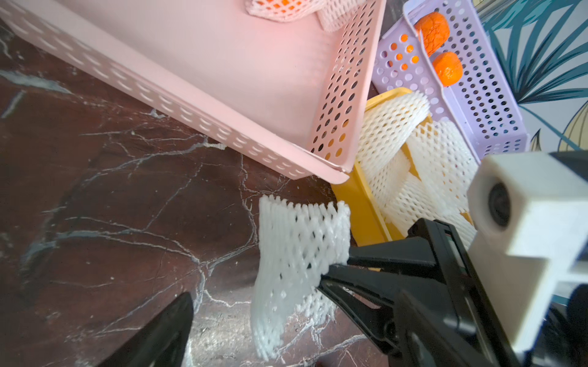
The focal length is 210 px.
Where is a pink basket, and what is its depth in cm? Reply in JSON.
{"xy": [264, 83], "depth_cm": 23.3}
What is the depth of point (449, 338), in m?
0.066
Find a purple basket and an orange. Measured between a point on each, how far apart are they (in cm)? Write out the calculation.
Purple basket: pixel (478, 103), depth ≈ 44.5 cm
Orange: pixel (446, 64), depth ≈ 38.9 cm
Gap in the image plane ≈ 12.3 cm
Depth gap = 44.5 − 38.9 = 5.6 cm
Distance = √(gap in the image plane² + depth gap²) = √(12.3² + 5.6²) = 13.5 cm
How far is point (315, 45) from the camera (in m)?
0.279
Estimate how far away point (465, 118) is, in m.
0.472
